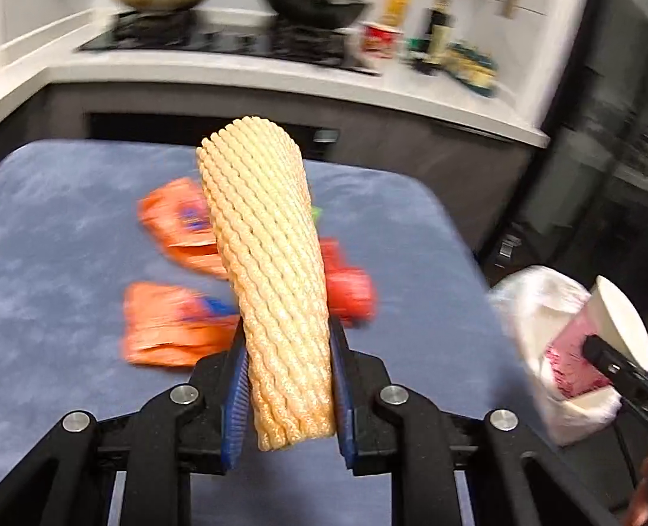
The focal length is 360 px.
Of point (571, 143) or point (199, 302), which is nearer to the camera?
point (199, 302)

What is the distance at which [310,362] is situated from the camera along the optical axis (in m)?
0.107

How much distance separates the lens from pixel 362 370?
0.093 meters

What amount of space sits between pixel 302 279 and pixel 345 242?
323 millimetres

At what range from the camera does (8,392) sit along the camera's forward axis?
19.5 cm

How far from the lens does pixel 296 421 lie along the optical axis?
97 mm

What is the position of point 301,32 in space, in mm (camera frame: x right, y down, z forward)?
(-51, -647, 876)

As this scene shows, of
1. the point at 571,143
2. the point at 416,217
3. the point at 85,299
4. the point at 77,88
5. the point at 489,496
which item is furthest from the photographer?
the point at 571,143

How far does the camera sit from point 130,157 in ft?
1.479

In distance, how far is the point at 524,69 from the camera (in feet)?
3.019

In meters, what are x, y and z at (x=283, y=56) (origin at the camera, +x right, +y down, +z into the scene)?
(-0.088, -0.481, 0.750)

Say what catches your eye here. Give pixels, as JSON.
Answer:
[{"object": "yellow foam net sleeve", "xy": [270, 285]}]

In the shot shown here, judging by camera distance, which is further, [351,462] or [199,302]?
[199,302]

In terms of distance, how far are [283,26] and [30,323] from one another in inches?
35.62

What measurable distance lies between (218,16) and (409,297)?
1138 millimetres

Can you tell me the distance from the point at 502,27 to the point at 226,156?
1.341 metres

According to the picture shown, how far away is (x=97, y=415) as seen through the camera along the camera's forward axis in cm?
21.7

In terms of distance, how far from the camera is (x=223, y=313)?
0.308 m
